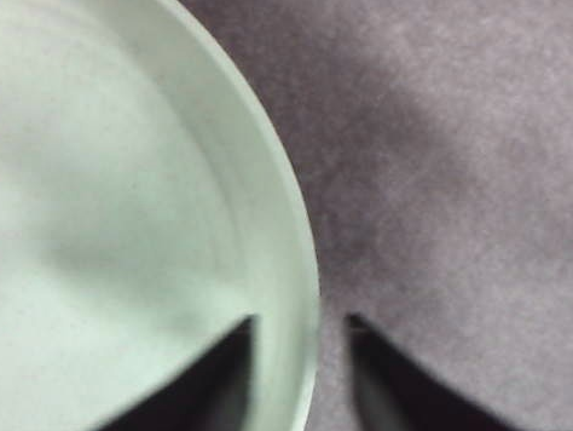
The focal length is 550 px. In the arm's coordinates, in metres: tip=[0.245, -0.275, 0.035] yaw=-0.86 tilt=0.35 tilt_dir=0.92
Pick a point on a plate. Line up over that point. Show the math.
Plate: pixel (105, 205)
Going straight down, the gripper lands at: (303, 324)
Offset right in the picture ~ -0.057 m
Offset up in the picture ~ 0.032 m
Picture right, in the arm's axes = (cos(yaw), sin(yaw)) = (cos(-0.86), sin(-0.86)) = (0.652, -0.758)
Picture up, in the arm's axes = (-sin(yaw), cos(yaw)) = (0.758, 0.652)
Move = offset right * picture right + offset up * picture up = -0.057 * (0.652, -0.758) + 0.032 * (0.758, 0.652) = (-0.013, 0.064) m
New position = tip + move = (0.245, -0.275) + (-0.013, 0.064) = (0.232, -0.211) m
Length of the move = sqrt((-0.013)**2 + 0.064**2) = 0.065 m
Already lined up (within 0.02 m)? 0.065 >= 0.02, so no
